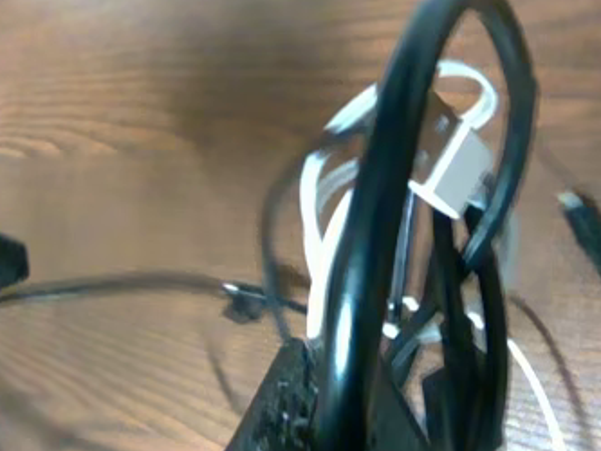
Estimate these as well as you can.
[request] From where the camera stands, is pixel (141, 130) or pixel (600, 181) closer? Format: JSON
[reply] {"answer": "pixel (600, 181)"}
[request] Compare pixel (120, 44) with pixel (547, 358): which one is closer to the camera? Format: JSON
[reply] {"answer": "pixel (547, 358)"}
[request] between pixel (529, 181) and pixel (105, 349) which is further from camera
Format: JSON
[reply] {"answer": "pixel (105, 349)"}
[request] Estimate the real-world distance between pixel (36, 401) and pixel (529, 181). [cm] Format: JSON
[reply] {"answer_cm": 37.5}
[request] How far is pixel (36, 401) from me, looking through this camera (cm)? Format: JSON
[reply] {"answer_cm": 43.9}
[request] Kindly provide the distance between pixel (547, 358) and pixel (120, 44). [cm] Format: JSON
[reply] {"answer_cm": 40.0}
